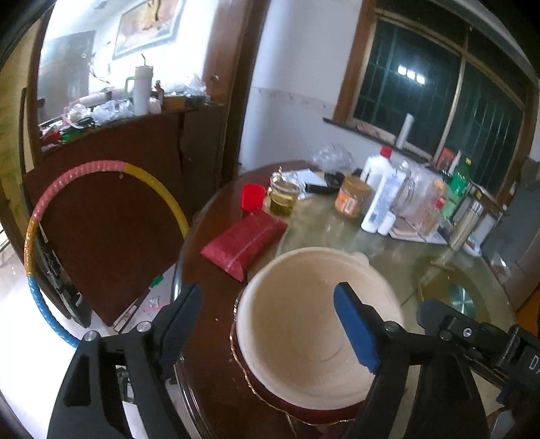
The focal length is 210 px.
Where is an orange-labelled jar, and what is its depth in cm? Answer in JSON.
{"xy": [353, 200], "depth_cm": 44.0}
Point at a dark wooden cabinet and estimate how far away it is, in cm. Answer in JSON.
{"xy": [108, 216], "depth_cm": 69.8}
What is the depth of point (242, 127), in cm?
156.2
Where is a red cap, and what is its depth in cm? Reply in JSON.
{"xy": [385, 152], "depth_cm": 42.2}
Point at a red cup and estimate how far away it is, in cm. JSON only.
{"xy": [253, 198], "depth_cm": 45.3}
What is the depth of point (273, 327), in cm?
16.0
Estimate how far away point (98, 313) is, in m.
0.692
